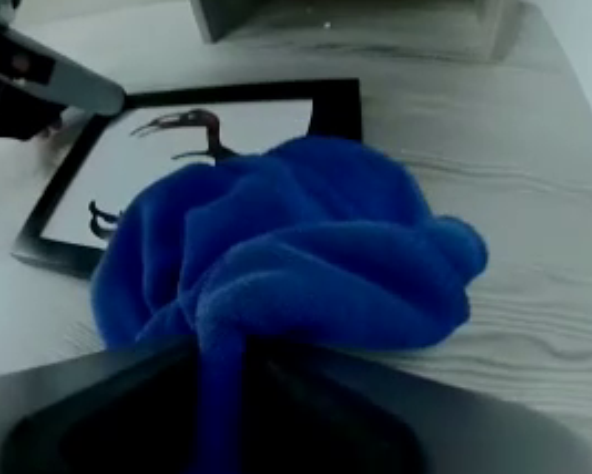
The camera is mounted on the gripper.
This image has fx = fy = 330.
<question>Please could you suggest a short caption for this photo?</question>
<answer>Gripper holding a blue cloth near a framed picture</answer>
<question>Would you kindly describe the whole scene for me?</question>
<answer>A gripper at the bottom of the view is holding a bunched-up blue cloth above a pale surface with a wood-grain look. Behind the cloth lies a black-framed picture with dark shapes on a white background, partly hidden from view. A dark and grey device reaches in from the upper left, and part of a pale box-like structure is visible at the top.</answer>
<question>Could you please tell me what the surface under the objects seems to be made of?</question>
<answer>It seems to be made of wood, or something with a wood-grain finish.</answer>
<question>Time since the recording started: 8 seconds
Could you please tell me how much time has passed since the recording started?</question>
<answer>8 seconds</answer>
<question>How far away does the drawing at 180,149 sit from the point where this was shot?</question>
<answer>19.9 centimetres</answer>
